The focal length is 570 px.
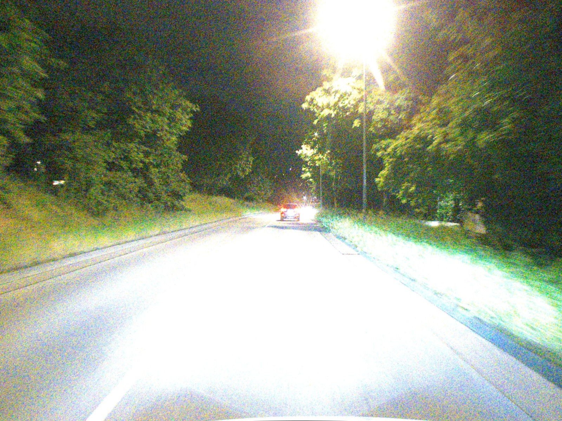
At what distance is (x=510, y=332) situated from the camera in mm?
6224

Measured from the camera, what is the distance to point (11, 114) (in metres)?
13.7

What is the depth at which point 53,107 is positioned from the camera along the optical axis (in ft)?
70.8

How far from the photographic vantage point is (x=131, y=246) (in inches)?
751

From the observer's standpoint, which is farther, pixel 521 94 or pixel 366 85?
pixel 366 85

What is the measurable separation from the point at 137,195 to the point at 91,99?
7165 millimetres

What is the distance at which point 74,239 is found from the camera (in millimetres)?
14861

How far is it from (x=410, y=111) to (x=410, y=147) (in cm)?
1193

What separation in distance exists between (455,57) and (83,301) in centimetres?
674

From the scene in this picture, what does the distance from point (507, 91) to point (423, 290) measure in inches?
136

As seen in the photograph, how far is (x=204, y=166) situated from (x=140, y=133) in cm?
2869

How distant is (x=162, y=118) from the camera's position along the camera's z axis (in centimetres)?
2440

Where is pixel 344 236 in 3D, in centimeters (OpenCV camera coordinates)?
(271, 104, 2395)

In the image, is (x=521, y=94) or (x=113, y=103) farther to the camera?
(x=113, y=103)

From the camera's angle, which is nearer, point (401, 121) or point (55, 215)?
point (55, 215)

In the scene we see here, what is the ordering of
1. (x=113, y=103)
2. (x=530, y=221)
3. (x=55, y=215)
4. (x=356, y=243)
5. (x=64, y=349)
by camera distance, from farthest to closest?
(x=113, y=103), (x=356, y=243), (x=55, y=215), (x=530, y=221), (x=64, y=349)

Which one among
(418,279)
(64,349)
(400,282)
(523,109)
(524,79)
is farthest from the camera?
(400,282)

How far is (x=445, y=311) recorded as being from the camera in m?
8.18

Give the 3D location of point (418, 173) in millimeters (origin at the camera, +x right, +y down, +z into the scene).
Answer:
(3214, -823, 13196)

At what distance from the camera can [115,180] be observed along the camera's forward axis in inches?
925

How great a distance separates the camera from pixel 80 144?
21.6m

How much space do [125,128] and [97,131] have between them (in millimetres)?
1149

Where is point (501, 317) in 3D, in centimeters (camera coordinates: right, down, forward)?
(257, 120, 657)
